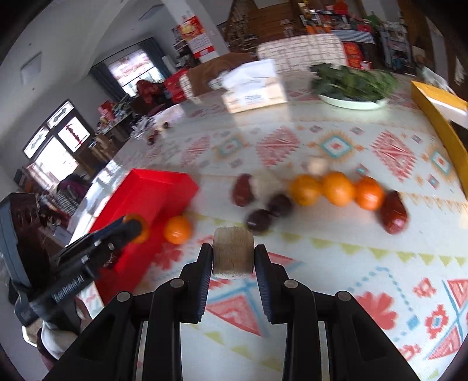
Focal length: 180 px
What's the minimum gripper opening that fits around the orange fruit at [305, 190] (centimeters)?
3.1 cm

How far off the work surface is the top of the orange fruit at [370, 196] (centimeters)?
2.8 cm

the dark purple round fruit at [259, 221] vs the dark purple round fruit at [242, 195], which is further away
the dark purple round fruit at [242, 195]

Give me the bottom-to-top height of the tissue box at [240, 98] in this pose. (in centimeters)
5.6 cm

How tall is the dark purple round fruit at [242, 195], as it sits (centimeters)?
2.5 cm

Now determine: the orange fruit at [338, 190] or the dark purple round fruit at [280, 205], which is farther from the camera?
the dark purple round fruit

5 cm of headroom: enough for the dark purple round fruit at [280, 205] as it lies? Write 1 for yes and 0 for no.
1

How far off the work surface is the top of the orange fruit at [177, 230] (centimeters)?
3.0 cm

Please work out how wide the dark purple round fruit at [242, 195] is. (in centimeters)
2.3 cm

